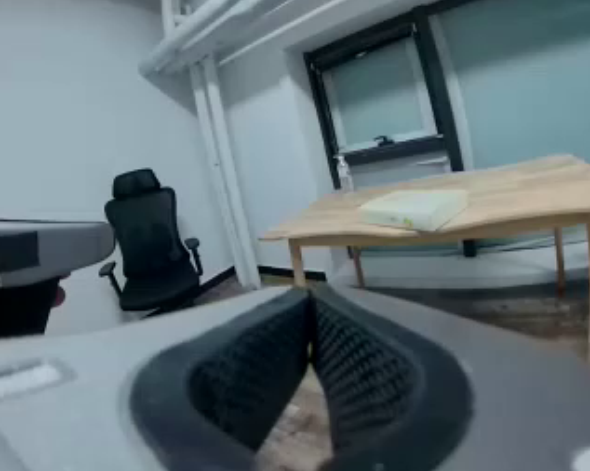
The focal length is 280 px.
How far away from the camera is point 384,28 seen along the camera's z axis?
1489 mm

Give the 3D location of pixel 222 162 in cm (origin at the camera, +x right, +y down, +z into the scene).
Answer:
(-58.9, -56.0, 217.0)

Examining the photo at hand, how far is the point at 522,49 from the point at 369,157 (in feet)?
4.19

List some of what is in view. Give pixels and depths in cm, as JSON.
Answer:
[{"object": "folder", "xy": [412, 213], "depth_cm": 85.7}]

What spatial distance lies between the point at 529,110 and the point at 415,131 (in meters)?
0.77

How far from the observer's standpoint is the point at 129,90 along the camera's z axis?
188.5 centimetres

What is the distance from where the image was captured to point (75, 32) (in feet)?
4.73

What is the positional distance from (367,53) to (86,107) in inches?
83.56

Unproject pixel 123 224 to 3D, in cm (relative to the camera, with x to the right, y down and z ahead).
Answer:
(-123.0, -2.5, 190.5)

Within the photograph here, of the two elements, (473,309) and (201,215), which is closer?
(473,309)

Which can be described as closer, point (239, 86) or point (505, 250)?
point (505, 250)

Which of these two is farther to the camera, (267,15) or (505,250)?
(505,250)

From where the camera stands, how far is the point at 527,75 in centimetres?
120.1

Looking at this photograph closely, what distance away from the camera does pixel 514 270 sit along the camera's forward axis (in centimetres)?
152.9

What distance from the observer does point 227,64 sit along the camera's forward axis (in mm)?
2029

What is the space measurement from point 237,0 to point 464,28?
1461mm

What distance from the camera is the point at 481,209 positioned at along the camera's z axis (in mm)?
849

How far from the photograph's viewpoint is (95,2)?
1.48m
